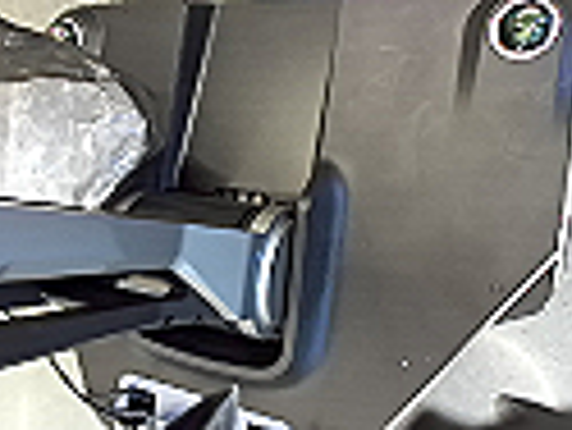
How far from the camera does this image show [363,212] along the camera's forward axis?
1.293 ft

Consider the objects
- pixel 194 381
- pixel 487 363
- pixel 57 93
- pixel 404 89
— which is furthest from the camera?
pixel 487 363

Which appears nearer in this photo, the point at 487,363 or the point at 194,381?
the point at 194,381

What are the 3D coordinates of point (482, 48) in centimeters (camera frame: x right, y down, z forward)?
(18.0, -15.3, 36.7)

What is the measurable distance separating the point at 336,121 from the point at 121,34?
312 millimetres

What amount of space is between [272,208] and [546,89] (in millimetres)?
264

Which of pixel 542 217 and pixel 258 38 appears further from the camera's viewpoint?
pixel 258 38

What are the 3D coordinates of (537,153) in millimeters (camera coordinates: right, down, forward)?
(219, -54, 348)

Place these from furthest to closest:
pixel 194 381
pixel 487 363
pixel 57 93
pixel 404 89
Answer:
pixel 487 363 → pixel 194 381 → pixel 404 89 → pixel 57 93

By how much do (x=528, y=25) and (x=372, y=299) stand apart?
0.277 m

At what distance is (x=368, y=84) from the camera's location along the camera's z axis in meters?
0.404

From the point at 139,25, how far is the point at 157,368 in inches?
16.38

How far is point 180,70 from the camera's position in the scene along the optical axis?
503mm

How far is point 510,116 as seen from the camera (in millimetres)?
357

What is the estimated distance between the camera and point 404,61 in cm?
39.4

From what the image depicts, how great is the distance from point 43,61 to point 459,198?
1.188 ft

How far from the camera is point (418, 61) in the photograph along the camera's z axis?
38.9cm

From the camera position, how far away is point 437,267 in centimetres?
37.0

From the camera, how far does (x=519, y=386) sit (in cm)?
60.9

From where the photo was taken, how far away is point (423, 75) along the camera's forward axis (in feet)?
1.270

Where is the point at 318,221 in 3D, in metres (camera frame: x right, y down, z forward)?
(0.030, 0.006, 0.388)

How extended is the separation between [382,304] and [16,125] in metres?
0.331

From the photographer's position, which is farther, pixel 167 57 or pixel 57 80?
pixel 167 57
